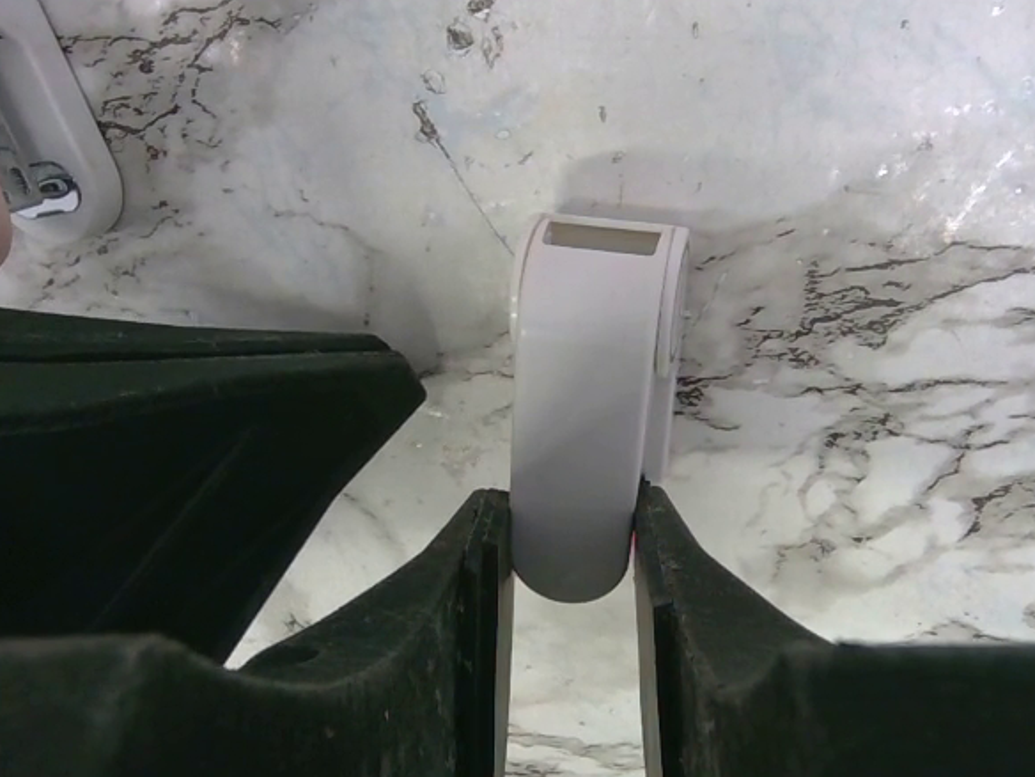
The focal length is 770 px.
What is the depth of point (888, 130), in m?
0.12
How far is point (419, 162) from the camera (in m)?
0.14
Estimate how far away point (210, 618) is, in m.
0.13
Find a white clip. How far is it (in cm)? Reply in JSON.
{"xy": [599, 274], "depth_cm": 11.8}
